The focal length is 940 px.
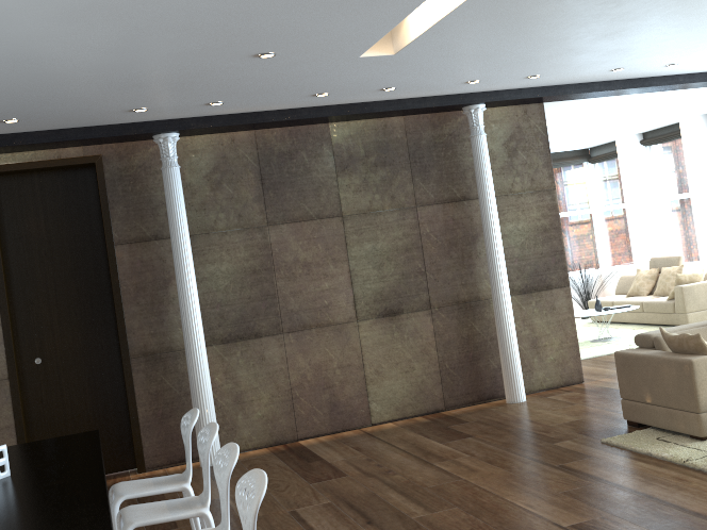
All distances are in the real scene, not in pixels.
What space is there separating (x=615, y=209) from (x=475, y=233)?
861 cm

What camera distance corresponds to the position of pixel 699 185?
559 inches

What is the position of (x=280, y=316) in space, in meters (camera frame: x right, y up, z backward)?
(-0.67, -0.47, -8.76)

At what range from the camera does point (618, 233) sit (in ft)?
56.3

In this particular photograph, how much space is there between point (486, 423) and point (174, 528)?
307 cm

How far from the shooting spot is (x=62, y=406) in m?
8.44

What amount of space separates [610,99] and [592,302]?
4.86 meters

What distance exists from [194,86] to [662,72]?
16.2 ft

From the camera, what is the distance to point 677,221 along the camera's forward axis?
15.4 meters

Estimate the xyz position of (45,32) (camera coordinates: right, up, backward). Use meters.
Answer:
(-1.60, 1.21, -4.94)

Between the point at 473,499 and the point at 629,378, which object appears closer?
the point at 473,499

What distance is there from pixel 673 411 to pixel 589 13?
286 cm

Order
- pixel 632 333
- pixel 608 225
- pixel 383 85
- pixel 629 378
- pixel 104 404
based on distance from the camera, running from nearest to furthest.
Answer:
1. pixel 629 378
2. pixel 383 85
3. pixel 104 404
4. pixel 632 333
5. pixel 608 225

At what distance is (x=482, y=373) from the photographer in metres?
9.29

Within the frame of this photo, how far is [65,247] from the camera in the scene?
848cm

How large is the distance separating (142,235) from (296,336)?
5.47ft

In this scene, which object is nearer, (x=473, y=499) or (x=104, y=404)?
(x=473, y=499)

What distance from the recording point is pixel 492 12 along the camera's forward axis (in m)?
5.78

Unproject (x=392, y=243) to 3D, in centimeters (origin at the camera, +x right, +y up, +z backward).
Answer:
(38, 21, -908)

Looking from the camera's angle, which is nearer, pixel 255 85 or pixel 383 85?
pixel 255 85

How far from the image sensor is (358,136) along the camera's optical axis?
29.6 ft

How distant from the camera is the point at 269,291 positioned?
8.74 meters

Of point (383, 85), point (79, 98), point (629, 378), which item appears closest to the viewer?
point (79, 98)
